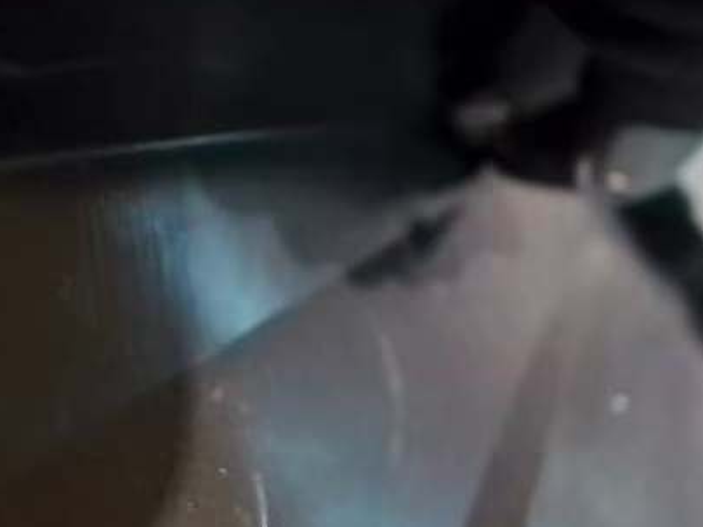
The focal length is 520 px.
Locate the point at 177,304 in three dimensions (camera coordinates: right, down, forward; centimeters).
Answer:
(-2.5, 0.6, 7.4)

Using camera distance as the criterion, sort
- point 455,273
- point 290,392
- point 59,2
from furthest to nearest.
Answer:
point 455,273, point 290,392, point 59,2

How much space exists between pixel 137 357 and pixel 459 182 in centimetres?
7.8

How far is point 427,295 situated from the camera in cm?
13.1

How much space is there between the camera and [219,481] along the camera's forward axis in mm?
71

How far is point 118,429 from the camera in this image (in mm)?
65

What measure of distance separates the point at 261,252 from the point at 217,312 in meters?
0.012

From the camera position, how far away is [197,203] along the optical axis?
0.077 metres

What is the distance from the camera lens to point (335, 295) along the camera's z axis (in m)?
0.097

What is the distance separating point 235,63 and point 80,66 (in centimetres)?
2.3

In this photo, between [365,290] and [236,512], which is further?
[365,290]

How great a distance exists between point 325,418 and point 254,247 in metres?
0.031

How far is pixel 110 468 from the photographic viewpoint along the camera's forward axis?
6.3 centimetres

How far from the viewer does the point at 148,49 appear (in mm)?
69

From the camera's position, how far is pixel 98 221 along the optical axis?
0.068 metres

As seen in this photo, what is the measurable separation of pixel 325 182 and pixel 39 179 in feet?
0.153

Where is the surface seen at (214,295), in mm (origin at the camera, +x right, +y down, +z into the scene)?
(-21, 5, 78)

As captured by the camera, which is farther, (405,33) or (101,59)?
(405,33)

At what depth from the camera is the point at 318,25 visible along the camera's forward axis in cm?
8.6

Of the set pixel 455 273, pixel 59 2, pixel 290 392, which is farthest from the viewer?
pixel 455 273

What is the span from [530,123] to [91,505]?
0.315 ft

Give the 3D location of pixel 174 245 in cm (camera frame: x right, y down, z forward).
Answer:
(-2.6, -0.3, 7.5)
